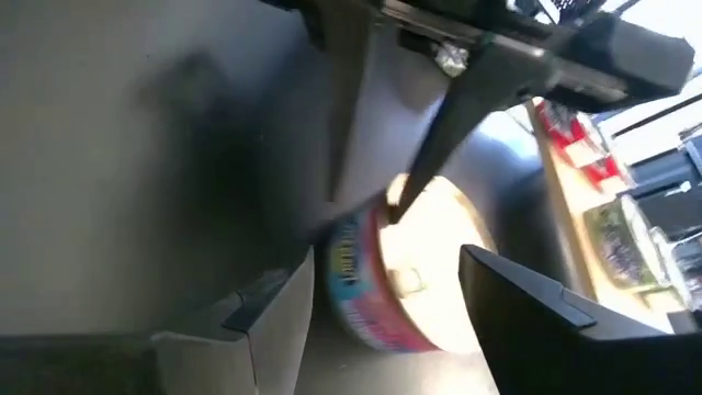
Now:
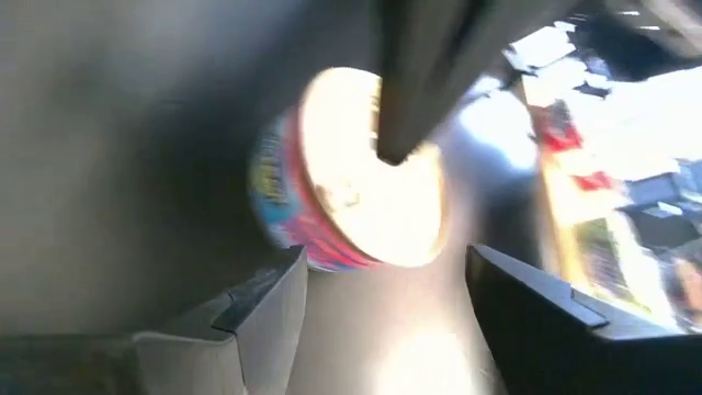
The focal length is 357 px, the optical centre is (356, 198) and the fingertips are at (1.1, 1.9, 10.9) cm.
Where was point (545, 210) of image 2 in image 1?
[559, 202]
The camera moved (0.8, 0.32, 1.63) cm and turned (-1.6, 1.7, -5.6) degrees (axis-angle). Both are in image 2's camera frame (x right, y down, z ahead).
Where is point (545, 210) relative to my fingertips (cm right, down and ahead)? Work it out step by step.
In image 1: (559, 202)
Lens distortion: small
Corrected for the turn = (559, 202) rotated by (1.6, -1.7, 5.6) degrees = (544, 211)
Parallax in x = 544 - 545 = -1 px, too small to triangulate
Depth by eye: about 32.0 cm
Right of the camera: about 17.1 cm
Down from the camera: about 1.0 cm
From the fingertips = (right, down, depth) - fingertips = (17.1, 1.0, 32.0) - (1.1, 1.9, 10.9) = (16.0, -0.9, 21.1) cm
Between the fingers? no
